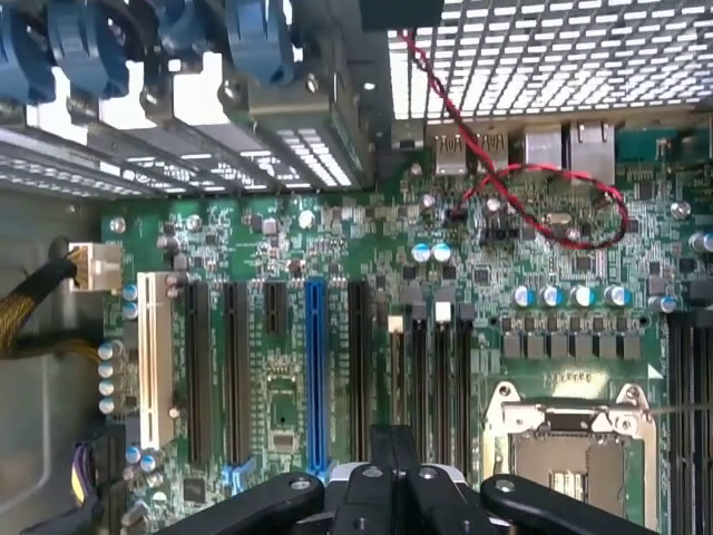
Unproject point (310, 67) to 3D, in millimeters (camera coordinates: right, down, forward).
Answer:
(-11, -48, 103)

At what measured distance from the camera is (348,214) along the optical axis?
0.21m

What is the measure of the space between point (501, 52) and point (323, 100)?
54 mm

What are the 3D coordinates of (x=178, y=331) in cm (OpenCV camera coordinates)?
(-9.1, 3.0, 22.4)

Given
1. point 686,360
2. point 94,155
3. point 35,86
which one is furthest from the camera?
point 686,360

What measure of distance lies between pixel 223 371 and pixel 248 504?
0.14 metres

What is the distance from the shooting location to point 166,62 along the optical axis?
0.11m

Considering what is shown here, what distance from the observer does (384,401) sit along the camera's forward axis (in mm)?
211

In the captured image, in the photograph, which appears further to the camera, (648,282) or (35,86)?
(648,282)

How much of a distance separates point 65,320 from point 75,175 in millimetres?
83

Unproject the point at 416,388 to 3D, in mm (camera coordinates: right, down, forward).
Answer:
(29, 55, 208)

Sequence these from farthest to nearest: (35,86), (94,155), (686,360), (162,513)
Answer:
(162,513)
(686,360)
(94,155)
(35,86)

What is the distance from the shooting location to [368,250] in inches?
8.39

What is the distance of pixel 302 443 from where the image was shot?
218 millimetres

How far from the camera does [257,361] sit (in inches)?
8.67

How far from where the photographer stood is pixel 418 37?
0.11 meters

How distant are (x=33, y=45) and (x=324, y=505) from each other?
0.12 meters

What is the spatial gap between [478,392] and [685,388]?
90 millimetres

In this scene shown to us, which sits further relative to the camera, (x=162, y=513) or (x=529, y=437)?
(x=162, y=513)

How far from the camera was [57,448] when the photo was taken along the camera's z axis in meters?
0.21

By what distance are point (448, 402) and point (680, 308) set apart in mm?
113

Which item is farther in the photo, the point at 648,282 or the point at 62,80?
the point at 648,282

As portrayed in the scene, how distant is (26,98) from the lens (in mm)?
106
